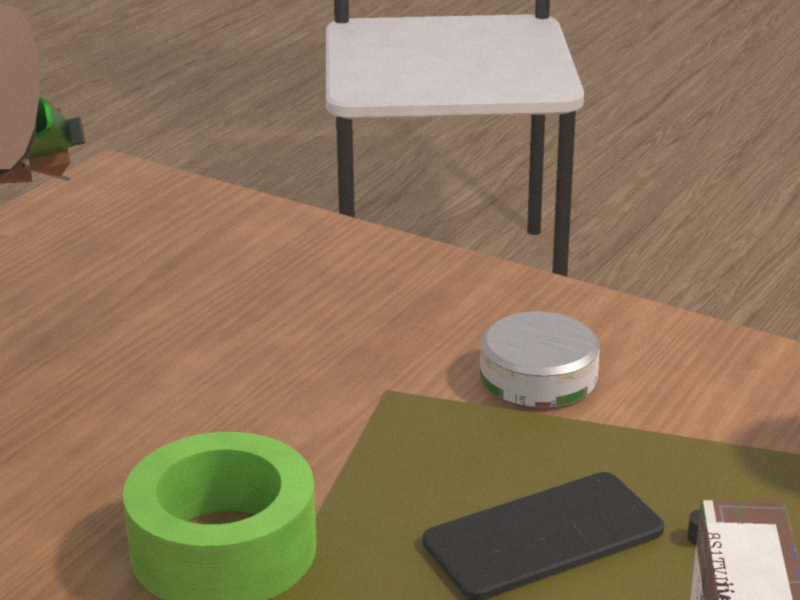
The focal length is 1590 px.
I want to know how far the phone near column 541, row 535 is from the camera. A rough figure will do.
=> 982 millimeters
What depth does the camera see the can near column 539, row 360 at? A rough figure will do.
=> 1111 millimeters
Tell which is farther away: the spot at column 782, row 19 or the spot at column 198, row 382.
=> the spot at column 782, row 19
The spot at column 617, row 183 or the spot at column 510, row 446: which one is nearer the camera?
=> the spot at column 510, row 446
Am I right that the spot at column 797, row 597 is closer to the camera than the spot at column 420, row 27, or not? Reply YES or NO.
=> YES
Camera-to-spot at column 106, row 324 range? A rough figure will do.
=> 1227 millimeters
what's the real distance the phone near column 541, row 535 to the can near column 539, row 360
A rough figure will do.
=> 166 millimeters
